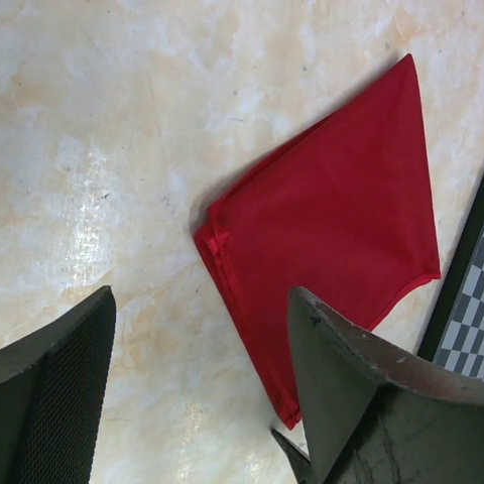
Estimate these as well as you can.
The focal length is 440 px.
What's the along-axis gap between the gripper tips and the red cloth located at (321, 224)?

14.7 centimeters

Work out how far left or right the red cloth is from the claw.

9.2 centimeters to the right

